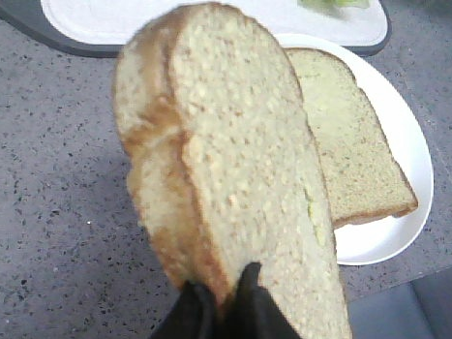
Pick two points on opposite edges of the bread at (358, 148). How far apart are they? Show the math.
Real span ≈ 13.1 cm
Opposite edges: (333, 56), (377, 218)
Span in pixels = sqrt((377 - 333)^2 + (218 - 56)^2) = 168 px
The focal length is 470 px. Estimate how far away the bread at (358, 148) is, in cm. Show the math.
Distance = focal length * real span / span in pixels = 470 * 13.1 / 168 = 36.6 cm
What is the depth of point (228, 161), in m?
0.119
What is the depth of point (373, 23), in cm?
43.1
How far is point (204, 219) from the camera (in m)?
0.106
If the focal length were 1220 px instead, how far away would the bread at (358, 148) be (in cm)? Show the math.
Distance = focal length * real span / span in pixels = 1220 * 13.1 / 168 = 95.1 cm
